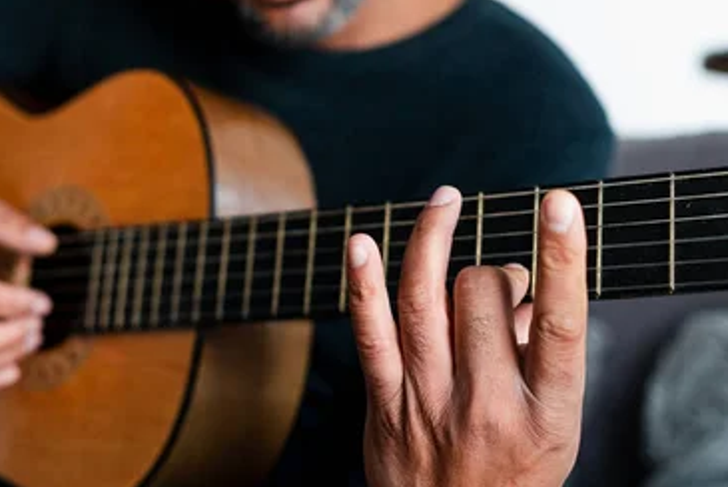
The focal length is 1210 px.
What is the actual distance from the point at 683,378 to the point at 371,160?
0.46m

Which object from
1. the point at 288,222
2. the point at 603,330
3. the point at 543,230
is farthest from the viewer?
the point at 603,330

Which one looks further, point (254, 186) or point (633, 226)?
point (254, 186)

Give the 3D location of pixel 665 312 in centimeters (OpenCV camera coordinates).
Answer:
(34, 8, 140)

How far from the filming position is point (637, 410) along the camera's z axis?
1356mm

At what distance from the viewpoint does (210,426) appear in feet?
3.20

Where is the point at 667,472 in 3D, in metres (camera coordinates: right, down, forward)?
(0.30, 0.23, 1.24)

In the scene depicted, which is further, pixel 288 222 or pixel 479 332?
pixel 288 222

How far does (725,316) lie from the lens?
51.8 inches

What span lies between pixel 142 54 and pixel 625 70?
0.66m

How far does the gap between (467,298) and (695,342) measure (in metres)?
0.70

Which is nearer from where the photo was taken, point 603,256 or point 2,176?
point 603,256

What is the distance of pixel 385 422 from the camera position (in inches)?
28.3

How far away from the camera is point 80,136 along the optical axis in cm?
112

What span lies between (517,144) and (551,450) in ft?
1.22

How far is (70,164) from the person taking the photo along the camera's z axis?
1117 millimetres

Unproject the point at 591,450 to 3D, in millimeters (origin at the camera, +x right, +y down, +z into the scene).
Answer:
(249, 226, 1345)

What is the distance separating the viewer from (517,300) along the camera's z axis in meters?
0.68

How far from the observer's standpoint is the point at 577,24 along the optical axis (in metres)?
1.51

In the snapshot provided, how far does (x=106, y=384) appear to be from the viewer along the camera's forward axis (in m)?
1.01

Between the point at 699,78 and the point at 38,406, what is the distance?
0.99 meters

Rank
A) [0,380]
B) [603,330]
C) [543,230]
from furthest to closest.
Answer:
[603,330] → [0,380] → [543,230]

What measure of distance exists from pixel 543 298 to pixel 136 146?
0.53 m
